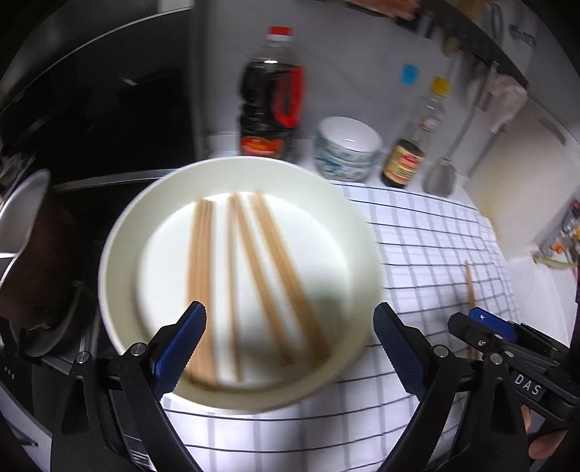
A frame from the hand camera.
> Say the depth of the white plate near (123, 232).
7.9 inches
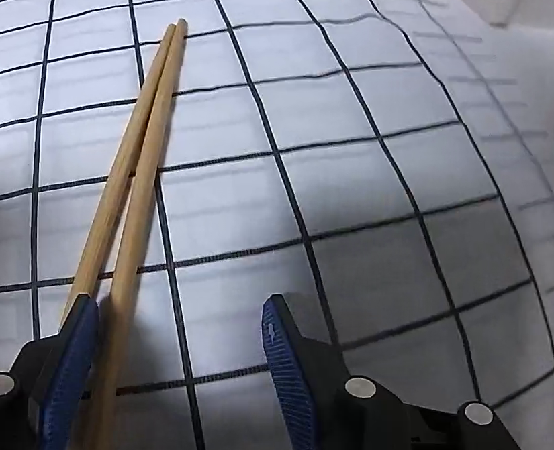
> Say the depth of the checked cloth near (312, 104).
6.9 inches
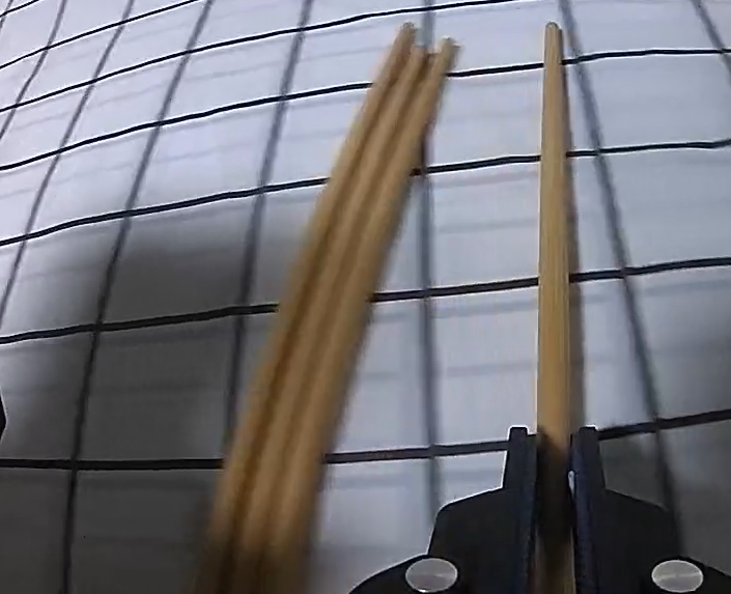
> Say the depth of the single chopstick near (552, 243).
5.8 inches
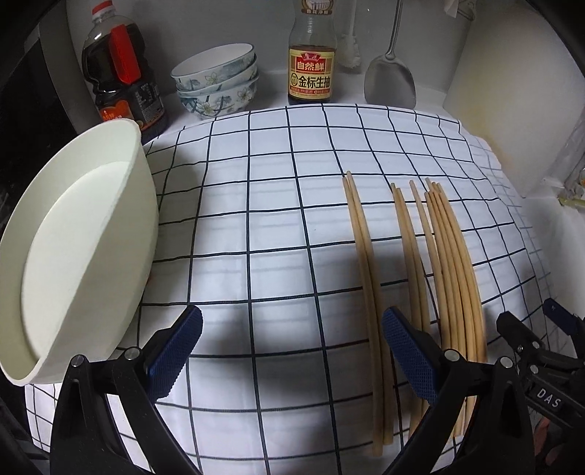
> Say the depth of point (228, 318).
5.8 inches
